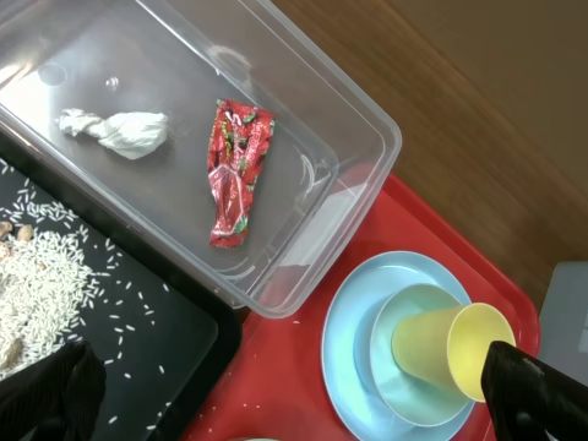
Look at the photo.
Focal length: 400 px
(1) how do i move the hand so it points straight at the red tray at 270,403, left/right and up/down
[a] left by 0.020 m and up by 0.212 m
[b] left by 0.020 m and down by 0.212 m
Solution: [b] left by 0.020 m and down by 0.212 m
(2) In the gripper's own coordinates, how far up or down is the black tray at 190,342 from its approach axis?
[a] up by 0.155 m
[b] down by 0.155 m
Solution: [b] down by 0.155 m
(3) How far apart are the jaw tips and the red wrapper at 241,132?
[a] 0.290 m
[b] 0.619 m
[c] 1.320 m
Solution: [a] 0.290 m
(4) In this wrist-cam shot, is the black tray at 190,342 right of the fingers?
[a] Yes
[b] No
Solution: [b] No
